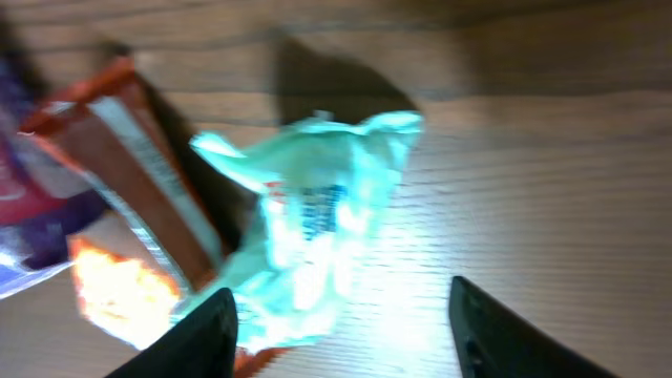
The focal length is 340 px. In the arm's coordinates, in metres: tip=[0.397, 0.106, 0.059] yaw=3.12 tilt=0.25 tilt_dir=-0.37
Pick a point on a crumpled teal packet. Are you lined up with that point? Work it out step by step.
Crumpled teal packet: at (316, 225)
Going straight down, the gripper lands at: (356, 246)
Error right in the picture ≈ -0.013 m
Error up in the picture ≈ 0.010 m
Picture right, in the arm's axes = (cos(yaw), sin(yaw)) = (cos(3.12), sin(3.12)) = (-1.000, 0.022)
Picture up, in the arm's axes = (-sin(yaw), cos(yaw)) = (-0.022, -1.000)
Move = error right × picture right + error up × picture up = -0.013 × (-1.000, 0.022) + 0.010 × (-0.022, -1.000) = (0.013, -0.010) m
New position = tip + move = (0.397, 0.106) + (0.013, -0.010) = (0.410, 0.096) m
Length of the move = √(0.013² + (-0.010)²) = 0.016 m
Lined up (within 0.02 m)? 0.016 < 0.02, so yes
